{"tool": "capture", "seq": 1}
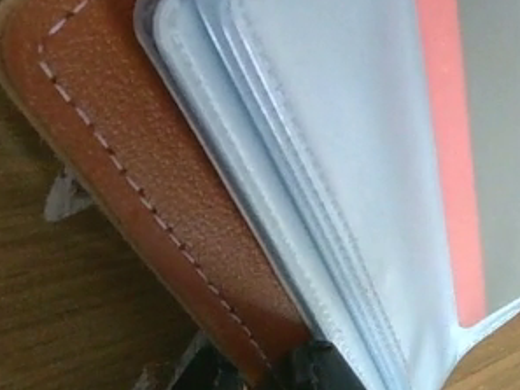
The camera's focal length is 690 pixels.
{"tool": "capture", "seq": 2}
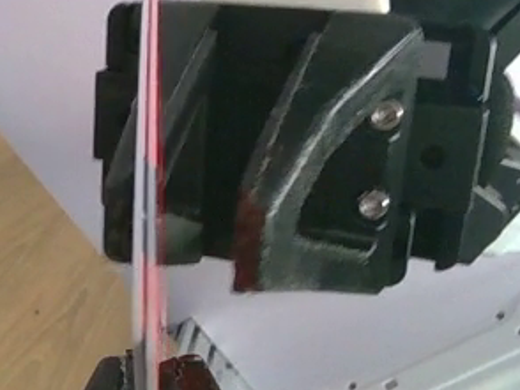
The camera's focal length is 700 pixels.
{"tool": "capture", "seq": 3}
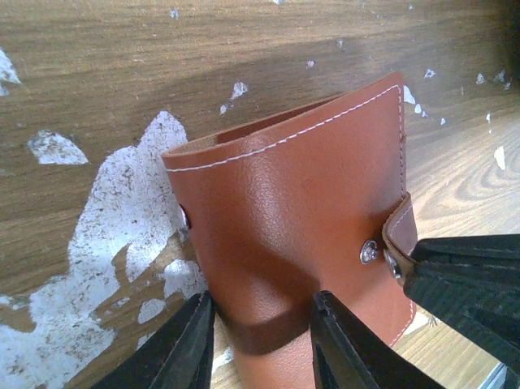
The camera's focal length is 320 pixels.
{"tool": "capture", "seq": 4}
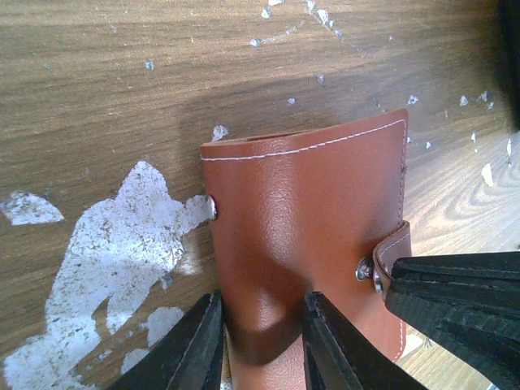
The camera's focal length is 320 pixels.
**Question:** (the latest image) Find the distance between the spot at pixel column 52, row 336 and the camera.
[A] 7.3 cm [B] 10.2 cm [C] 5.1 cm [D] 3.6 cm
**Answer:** [A] 7.3 cm

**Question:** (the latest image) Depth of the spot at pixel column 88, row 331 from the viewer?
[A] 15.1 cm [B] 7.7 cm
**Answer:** [B] 7.7 cm

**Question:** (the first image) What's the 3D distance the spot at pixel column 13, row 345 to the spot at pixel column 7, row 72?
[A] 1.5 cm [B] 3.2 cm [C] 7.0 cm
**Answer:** [B] 3.2 cm

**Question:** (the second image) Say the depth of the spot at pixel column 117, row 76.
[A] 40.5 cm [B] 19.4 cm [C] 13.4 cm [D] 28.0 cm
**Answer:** [B] 19.4 cm

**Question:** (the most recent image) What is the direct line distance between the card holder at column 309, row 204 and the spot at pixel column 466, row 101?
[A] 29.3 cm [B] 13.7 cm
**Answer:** [B] 13.7 cm

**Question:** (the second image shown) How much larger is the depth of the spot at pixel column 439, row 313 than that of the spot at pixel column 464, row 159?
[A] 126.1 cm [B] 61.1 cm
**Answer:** [B] 61.1 cm

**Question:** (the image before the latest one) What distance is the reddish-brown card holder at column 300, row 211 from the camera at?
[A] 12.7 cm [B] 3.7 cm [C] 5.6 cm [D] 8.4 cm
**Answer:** [D] 8.4 cm

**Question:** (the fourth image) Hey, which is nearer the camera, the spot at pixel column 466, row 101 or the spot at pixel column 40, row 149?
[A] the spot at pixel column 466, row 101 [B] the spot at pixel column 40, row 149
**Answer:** [B] the spot at pixel column 40, row 149

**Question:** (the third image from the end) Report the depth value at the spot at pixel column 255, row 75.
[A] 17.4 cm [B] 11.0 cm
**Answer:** [A] 17.4 cm

